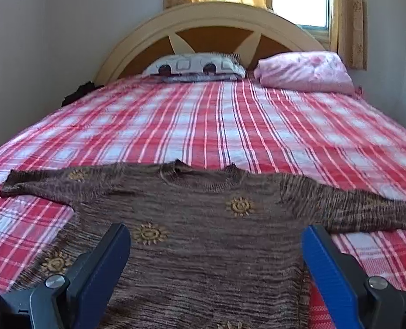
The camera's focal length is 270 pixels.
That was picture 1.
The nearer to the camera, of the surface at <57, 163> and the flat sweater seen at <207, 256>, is the flat sweater seen at <207, 256>.
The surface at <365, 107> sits 115.4 cm from the camera.
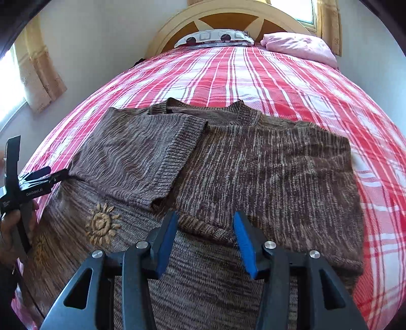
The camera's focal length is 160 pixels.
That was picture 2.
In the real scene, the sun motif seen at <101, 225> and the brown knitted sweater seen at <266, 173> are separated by 18.1 cm, point to point.
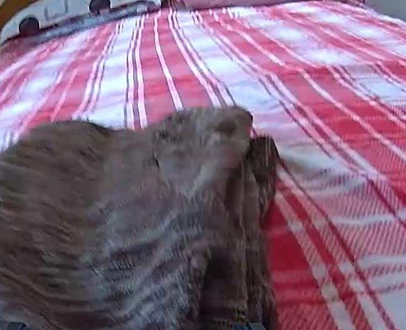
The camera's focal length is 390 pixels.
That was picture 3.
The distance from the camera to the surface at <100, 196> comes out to 21.7 cm.
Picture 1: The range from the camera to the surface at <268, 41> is 174.9 cm.
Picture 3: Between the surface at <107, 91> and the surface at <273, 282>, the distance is 43.9 cm.
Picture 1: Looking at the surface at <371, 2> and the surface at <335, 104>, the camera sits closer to the surface at <335, 104>.
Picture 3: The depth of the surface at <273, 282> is 18.2 cm.
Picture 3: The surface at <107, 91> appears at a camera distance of 55.0 cm.
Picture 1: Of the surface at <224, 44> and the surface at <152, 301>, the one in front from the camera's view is the surface at <152, 301>.
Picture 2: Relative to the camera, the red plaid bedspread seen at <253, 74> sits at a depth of 37.4 cm.
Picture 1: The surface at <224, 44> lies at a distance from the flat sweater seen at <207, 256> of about 175.8 cm.
